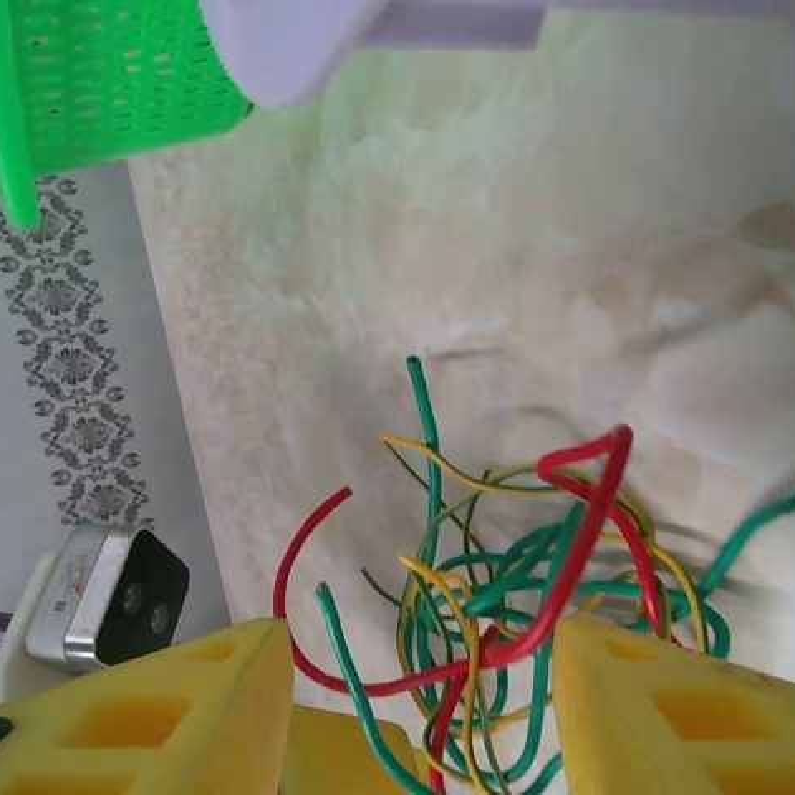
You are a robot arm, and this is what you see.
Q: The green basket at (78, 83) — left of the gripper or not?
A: Yes
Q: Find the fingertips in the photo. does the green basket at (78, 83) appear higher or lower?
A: The green basket at (78, 83) is higher in the photo.
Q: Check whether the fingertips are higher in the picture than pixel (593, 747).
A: Yes.
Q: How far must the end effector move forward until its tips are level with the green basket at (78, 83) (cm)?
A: Estimated 14.3 cm.
